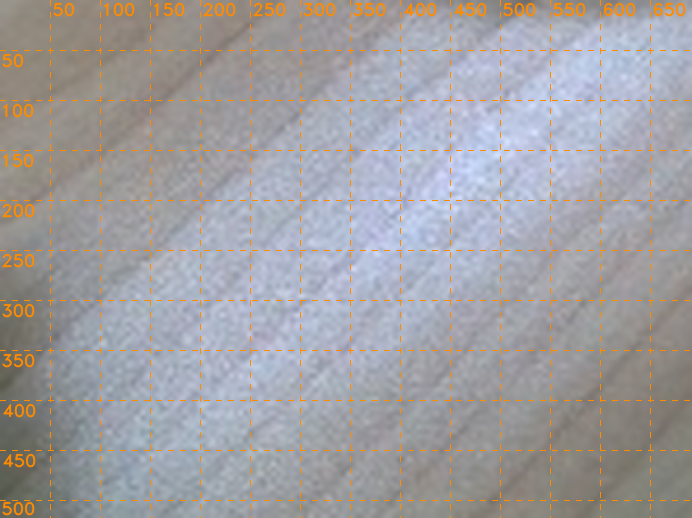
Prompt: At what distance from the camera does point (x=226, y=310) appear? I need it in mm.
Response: 100 mm

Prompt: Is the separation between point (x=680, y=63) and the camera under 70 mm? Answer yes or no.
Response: No

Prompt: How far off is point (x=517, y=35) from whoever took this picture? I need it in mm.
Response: 110 mm

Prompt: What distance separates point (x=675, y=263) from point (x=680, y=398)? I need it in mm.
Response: 14 mm

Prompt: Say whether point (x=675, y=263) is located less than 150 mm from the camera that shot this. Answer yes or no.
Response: Yes

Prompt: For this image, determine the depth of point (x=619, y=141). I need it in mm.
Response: 105 mm

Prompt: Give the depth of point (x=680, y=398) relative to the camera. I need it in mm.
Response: 96 mm

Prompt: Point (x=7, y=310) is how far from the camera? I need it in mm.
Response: 101 mm

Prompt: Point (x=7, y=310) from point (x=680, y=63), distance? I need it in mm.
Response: 75 mm

